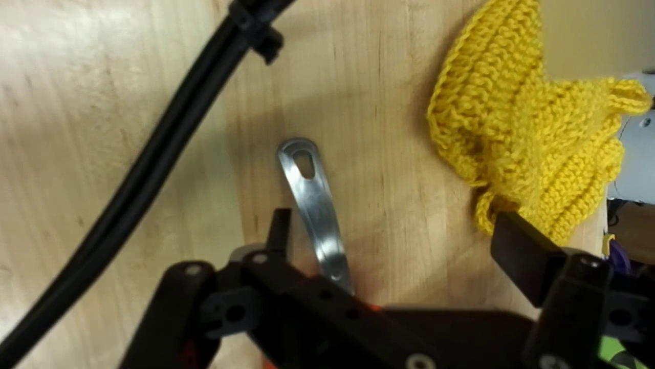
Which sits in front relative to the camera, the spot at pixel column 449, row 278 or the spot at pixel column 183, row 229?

spot at pixel column 183, row 229

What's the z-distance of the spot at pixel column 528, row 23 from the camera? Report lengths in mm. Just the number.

194

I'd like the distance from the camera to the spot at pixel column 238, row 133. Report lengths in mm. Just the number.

159

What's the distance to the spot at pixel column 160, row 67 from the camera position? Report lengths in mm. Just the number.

140

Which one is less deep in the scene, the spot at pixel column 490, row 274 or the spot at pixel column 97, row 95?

spot at pixel column 97, row 95

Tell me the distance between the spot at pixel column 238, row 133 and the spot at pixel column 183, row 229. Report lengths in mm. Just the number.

45

